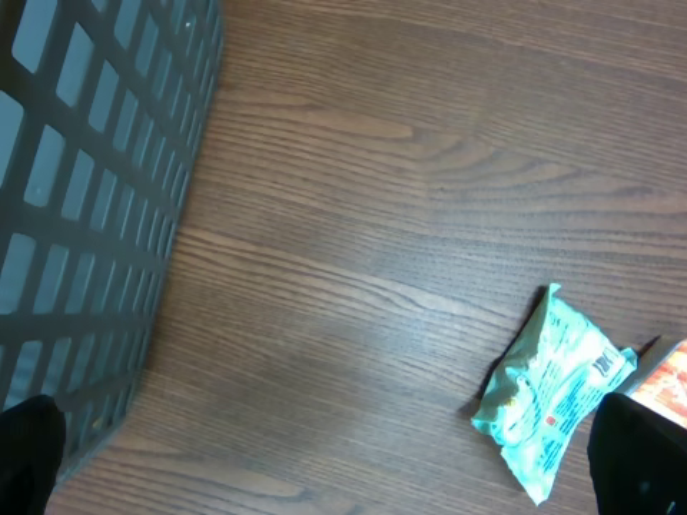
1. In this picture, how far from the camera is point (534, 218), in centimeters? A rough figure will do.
It's 36cm away.
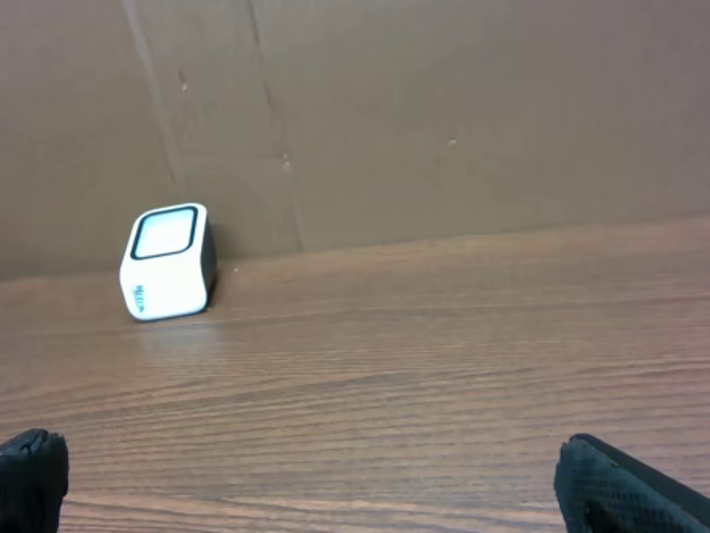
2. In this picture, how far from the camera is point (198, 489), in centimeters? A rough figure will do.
It's 33cm away.
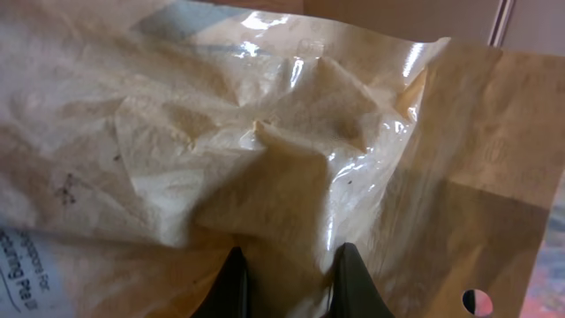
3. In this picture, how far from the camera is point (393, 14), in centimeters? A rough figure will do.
It's 66cm away.
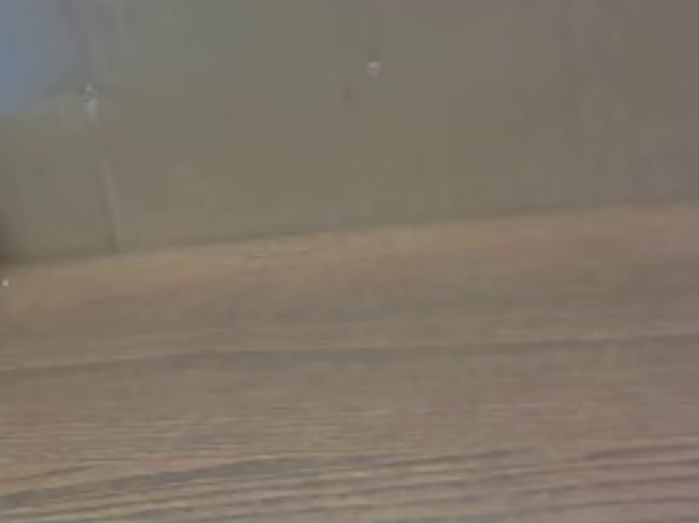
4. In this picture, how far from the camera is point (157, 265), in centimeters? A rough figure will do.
It's 62cm away.
